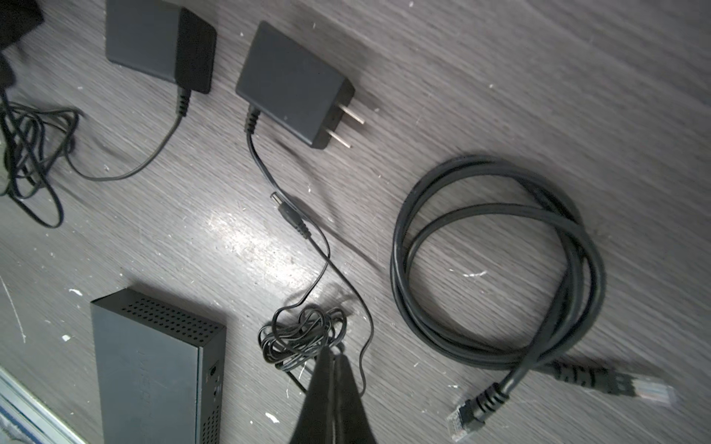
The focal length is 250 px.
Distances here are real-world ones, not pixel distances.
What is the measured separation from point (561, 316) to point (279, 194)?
16.6 cm

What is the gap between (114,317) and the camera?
0.188 meters

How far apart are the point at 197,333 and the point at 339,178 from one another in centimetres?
14.9

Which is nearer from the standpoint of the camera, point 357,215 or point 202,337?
point 357,215

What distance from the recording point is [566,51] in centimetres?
11.2

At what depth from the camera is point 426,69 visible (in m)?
0.126

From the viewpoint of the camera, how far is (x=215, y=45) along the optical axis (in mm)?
149

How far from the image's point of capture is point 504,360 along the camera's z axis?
0.136 meters

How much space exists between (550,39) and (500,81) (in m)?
0.024

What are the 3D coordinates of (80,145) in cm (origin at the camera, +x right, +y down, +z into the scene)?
(-20.1, -5.8, 19.3)

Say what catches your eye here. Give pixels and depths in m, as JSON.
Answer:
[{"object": "table", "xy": [500, 76], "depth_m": 0.119}, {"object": "switch", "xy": [154, 365], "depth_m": 0.190}, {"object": "barrel plug", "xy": [288, 211], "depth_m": 0.158}]

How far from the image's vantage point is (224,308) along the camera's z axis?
193mm

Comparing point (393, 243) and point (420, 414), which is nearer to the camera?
point (393, 243)

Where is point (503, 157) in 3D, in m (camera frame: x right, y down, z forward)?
(0.083, -0.032, 0.126)

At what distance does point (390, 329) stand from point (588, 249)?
4.25 inches

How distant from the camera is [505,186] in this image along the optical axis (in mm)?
128

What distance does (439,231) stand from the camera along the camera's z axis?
0.463ft

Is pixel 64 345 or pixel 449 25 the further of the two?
pixel 64 345
